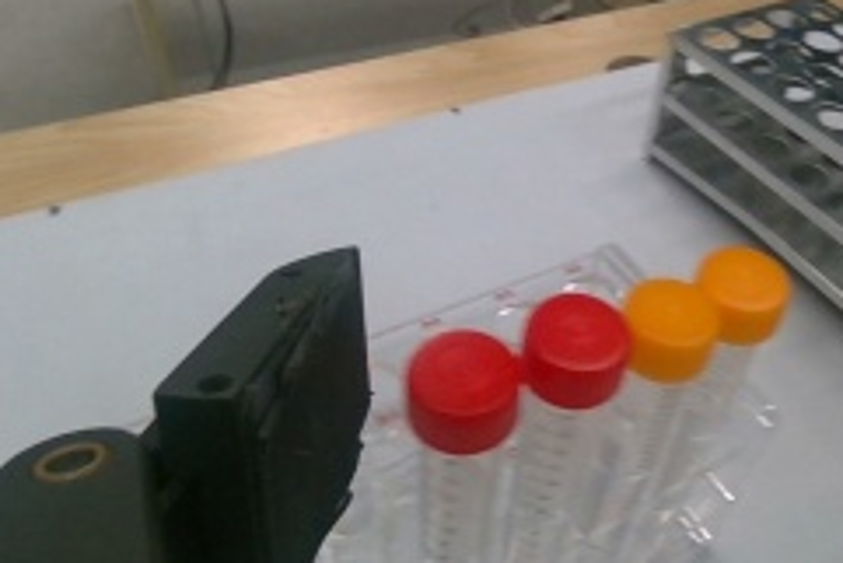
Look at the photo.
1. If the orange cap at <743, 278> were stacked directly on top of the red cap at <578, 337>, which way would the orange cap at <743, 278> have to shift sideways in the image: left or right?
left
2. Which direction should the red cap at <578, 337> be nudged, right or left, to bring it sideways toward the orange cap at <743, 278> in the picture?
right
